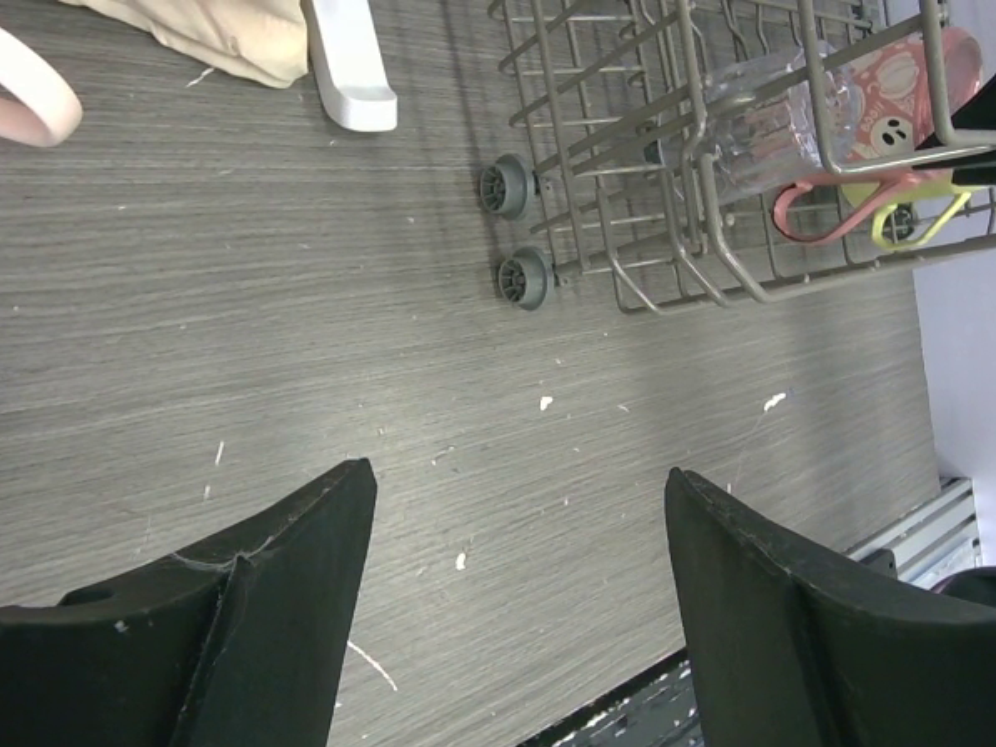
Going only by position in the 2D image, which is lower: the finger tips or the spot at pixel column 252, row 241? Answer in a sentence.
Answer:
In the 2D image, the finger tips appear lower than the spot at pixel column 252, row 241.
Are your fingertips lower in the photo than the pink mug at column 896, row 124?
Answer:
Yes.
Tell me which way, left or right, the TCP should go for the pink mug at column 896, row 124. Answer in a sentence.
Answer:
Horizontally, the pink mug at column 896, row 124 is offset from the gripper to the right.
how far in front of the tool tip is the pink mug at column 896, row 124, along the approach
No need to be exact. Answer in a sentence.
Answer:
Along the tool axis, the pink mug at column 896, row 124 sits beyond the tool tip by 0.28 m.
